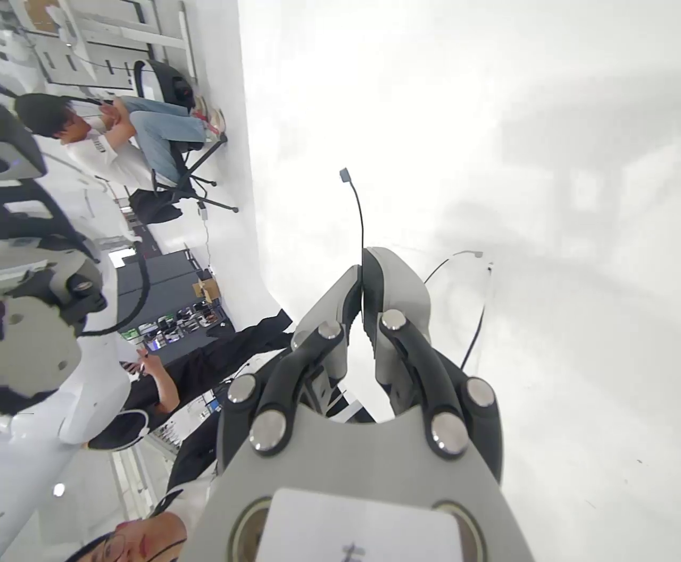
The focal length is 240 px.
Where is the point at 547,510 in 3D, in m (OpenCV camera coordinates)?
(0.170, 0.226, 0.215)

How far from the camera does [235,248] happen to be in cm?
292.9

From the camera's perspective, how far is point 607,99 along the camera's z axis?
11.3 cm

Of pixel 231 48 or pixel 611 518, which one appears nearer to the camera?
pixel 611 518

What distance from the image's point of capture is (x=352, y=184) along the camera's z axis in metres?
0.247

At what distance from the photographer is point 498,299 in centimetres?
18.1

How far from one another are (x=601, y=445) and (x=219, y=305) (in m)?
5.283

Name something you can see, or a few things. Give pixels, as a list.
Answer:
- zip tie [359,212]

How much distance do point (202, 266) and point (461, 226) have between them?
5.131 meters

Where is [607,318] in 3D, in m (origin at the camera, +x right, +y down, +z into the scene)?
(0.145, 0.033, 0.140)

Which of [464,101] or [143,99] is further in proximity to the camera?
[143,99]

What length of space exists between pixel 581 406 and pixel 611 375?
0.035 meters

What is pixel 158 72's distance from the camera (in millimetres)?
1927

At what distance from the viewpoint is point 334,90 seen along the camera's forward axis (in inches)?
8.78

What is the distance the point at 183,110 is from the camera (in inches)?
77.74

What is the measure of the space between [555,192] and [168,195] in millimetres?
2628

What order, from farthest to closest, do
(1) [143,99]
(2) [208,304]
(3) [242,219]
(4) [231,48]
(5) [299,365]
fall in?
(2) [208,304], (3) [242,219], (1) [143,99], (4) [231,48], (5) [299,365]

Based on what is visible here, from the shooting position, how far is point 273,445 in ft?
0.178
